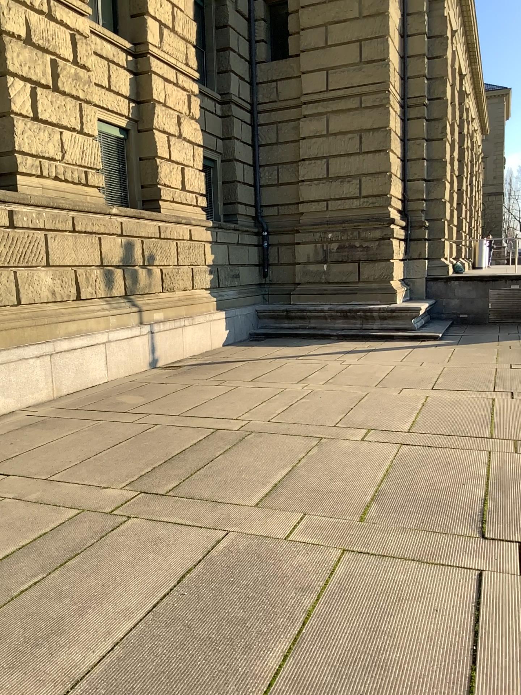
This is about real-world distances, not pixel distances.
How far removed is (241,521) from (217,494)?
0.49 meters

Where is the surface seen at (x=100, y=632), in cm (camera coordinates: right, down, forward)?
(-73, 134, 263)

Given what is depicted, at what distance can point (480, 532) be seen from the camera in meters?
3.42

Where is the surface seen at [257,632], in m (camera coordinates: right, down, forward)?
(-0.01, 1.31, 2.58)

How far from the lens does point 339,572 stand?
3055 millimetres

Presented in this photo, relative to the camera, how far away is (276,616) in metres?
2.69

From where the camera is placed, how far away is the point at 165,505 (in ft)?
13.2

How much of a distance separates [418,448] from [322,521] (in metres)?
1.58

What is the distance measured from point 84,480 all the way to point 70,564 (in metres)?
1.25

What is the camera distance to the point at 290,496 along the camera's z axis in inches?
162

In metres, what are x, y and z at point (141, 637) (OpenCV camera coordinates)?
(-0.53, 1.33, 2.57)

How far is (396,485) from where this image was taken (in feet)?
13.8

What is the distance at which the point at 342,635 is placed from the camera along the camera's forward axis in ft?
8.35

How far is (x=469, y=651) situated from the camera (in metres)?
2.40

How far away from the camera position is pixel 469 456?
4656mm
